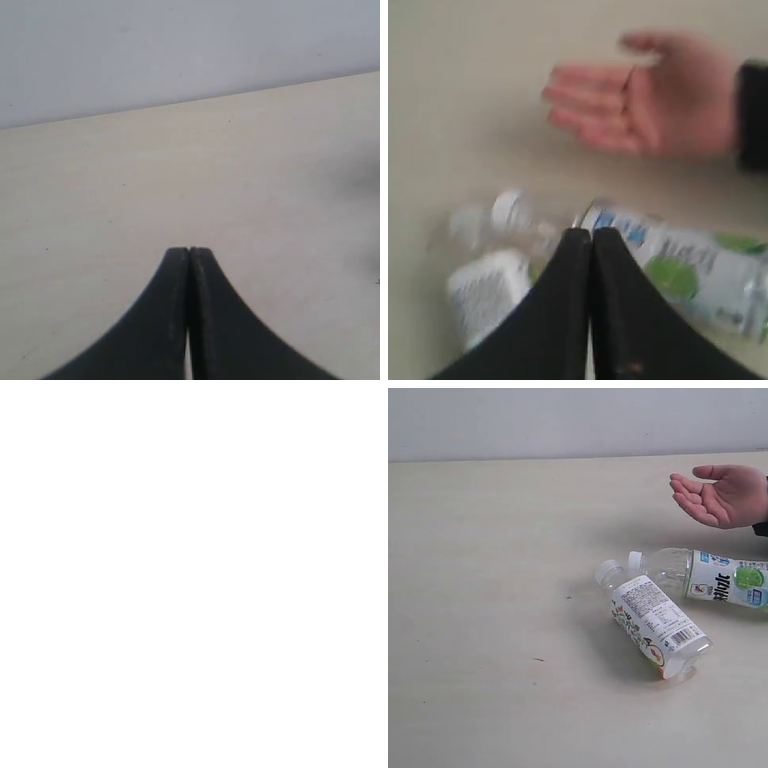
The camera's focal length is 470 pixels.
Input: Work out where to send the fingers, relative to themselves, to reach the green-lime bottle @ (696, 270).
A. 75 mm to the right, 133 mm up, 175 mm forward
B. 75 mm to the left, 133 mm down, 175 mm forward
C. 75 mm to the left, 133 mm up, 175 mm forward
D. 75 mm to the right, 133 mm down, 175 mm forward
Output: D
